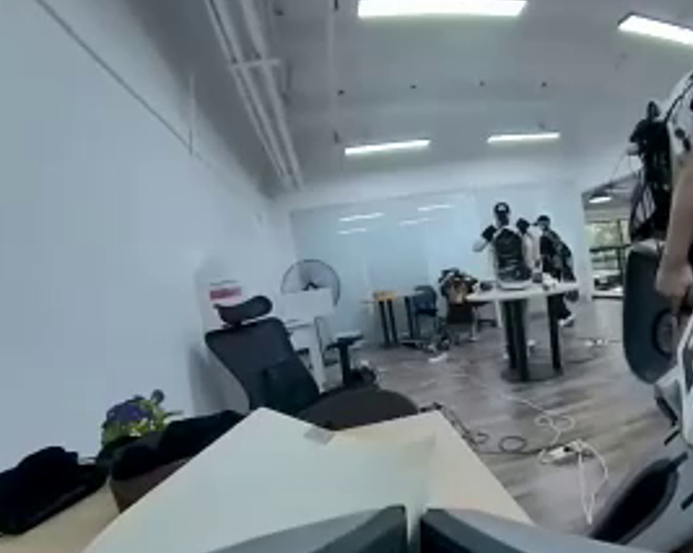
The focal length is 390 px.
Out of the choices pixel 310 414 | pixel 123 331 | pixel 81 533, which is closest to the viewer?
pixel 81 533

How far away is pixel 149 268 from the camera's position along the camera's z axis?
1799mm

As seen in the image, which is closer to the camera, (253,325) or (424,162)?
(253,325)

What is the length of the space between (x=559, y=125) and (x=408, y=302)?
10.983 feet

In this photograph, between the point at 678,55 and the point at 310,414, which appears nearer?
the point at 310,414

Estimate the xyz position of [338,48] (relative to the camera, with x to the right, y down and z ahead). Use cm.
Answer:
(-13.0, -241.3, 390.9)

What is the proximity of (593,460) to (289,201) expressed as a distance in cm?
462.1

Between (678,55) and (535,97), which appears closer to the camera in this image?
(678,55)

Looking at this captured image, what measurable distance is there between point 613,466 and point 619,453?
5.13 inches

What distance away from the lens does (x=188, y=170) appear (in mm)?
2561

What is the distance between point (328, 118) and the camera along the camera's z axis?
522.3 centimetres

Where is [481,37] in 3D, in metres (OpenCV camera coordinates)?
(1.381, -2.638, 3.802)

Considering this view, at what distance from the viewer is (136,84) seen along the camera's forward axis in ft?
6.12

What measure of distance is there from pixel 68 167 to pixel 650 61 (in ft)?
18.82

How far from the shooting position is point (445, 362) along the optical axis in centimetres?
398.5

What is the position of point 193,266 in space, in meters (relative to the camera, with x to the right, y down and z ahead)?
(-0.942, -0.073, 2.384)

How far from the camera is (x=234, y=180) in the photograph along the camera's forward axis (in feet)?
12.47

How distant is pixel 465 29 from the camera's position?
12.024ft

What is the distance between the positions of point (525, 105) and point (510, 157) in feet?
2.73

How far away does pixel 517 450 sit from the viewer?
70.26 inches

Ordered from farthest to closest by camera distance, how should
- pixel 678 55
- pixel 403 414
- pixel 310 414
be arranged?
pixel 678 55 > pixel 310 414 > pixel 403 414

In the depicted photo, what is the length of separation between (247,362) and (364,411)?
102.5cm

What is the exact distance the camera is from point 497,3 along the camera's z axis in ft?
7.57
